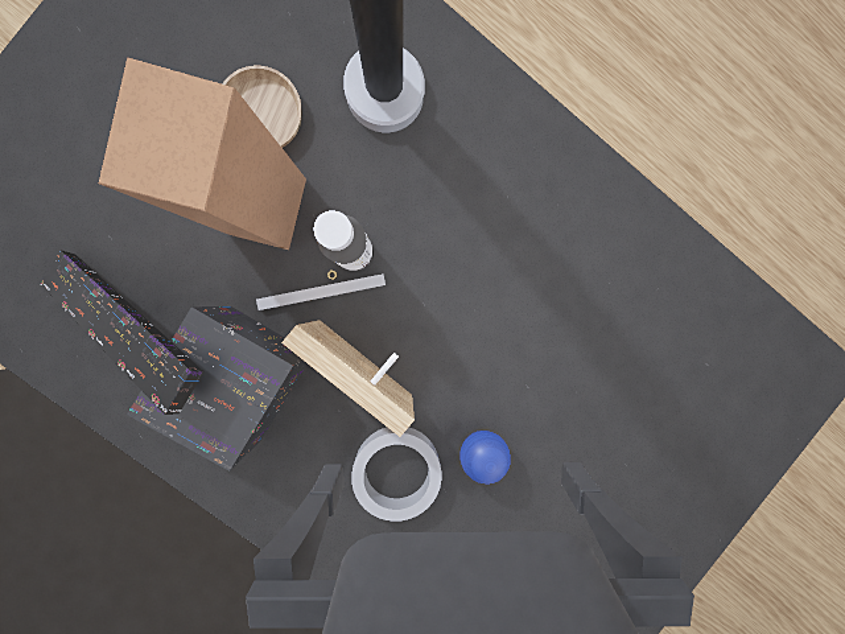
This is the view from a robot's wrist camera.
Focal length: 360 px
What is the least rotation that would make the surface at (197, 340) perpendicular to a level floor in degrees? around 90 degrees
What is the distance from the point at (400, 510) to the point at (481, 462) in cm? around 11.3 cm
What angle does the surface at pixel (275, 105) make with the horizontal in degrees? around 0 degrees
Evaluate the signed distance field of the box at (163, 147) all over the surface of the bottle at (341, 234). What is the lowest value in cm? around 5.2 cm
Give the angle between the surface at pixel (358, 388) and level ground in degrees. around 0 degrees
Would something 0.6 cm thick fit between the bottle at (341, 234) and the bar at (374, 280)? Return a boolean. true
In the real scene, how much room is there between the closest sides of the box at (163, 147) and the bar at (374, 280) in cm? around 4.9 cm
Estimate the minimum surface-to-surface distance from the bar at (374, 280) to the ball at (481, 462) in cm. around 19.9 cm
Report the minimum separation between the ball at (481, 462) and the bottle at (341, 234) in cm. around 22.8 cm
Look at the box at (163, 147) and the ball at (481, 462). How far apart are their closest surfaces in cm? around 29.8 cm
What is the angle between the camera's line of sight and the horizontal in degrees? around 86 degrees
